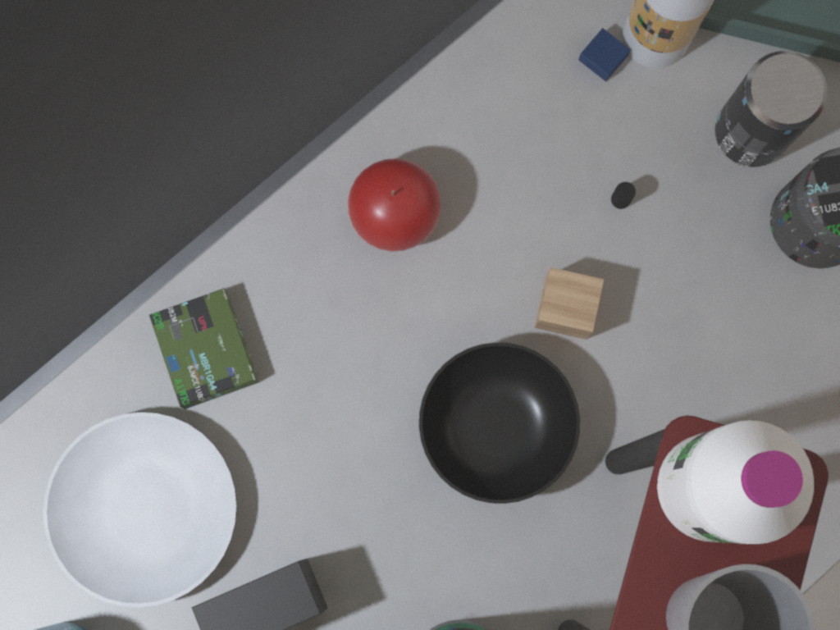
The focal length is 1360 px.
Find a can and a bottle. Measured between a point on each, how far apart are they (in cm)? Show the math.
Can: at (770, 108), depth: about 108.3 cm
Bottle: at (737, 484), depth: about 74.0 cm
Gap in the image plane: about 27.7 cm
Depth gap = 108.3 - 74.0 = 34.3 cm
Total distance = sqrt(gap in the image plane^2 + depth gap^2) = sqrt(27.7^2 + 34.3^2) = 44.1 cm
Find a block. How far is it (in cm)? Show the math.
Pixel: (604, 54)
Edge pixels: (592, 70), (616, 39)
Apparent size = sqrt((616 - 592)^2 + (70 - 39)^2) = 39 px
Real size: about 3.5 cm
Distance from the camera = focal length * real size / apparent size = 1360 * 3.5 / 39 = 122.1 cm
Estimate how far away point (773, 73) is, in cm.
108.7
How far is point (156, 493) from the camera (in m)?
1.154
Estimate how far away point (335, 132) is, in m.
1.828
